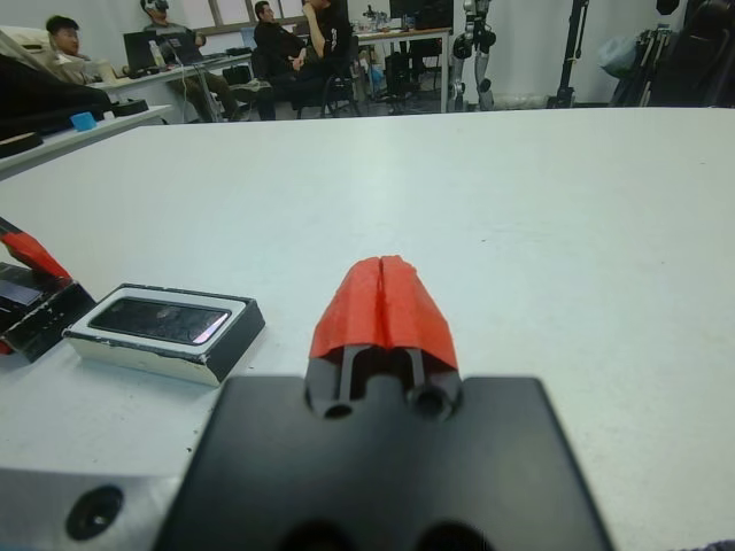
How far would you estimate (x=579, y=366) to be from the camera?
16.6 centimetres

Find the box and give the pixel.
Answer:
[172, 349]

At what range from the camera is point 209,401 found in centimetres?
17.2

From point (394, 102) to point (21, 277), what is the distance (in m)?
3.503

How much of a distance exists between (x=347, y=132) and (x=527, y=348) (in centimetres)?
53.2

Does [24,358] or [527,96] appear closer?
[24,358]

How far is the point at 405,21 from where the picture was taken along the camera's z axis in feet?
9.150

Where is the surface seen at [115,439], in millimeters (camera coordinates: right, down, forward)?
(-124, 67, 160)

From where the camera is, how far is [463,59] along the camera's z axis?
2.562 meters

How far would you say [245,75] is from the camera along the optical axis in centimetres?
309.4

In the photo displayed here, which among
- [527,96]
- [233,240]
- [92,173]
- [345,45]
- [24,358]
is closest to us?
[24,358]

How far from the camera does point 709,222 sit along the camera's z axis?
254mm

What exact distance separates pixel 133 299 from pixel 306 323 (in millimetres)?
110

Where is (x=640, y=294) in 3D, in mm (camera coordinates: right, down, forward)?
(154, -2, 200)

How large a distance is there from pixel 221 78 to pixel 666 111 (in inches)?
132.63

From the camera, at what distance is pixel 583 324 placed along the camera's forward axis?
0.187m

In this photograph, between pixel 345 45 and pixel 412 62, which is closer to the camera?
pixel 345 45

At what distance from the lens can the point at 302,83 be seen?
2448 millimetres
